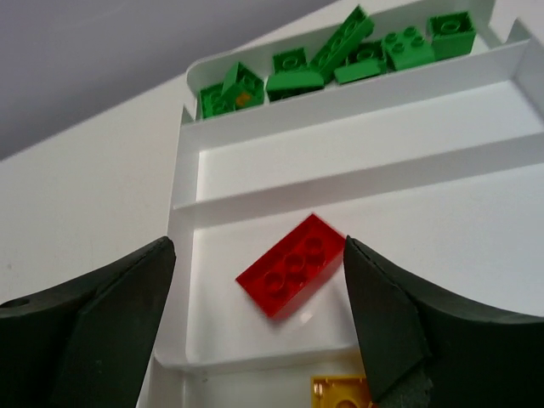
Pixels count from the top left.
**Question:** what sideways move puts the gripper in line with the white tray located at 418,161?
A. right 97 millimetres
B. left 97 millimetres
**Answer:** A. right 97 millimetres

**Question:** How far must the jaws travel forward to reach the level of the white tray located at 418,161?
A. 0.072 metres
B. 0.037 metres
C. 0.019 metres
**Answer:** A. 0.072 metres

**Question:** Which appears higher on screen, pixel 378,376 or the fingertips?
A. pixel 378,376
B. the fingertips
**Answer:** B. the fingertips

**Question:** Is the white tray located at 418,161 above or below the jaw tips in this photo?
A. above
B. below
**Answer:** A. above

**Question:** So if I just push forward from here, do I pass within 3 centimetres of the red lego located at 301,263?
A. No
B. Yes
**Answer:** A. No

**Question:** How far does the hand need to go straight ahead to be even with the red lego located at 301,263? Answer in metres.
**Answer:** 0.015 metres

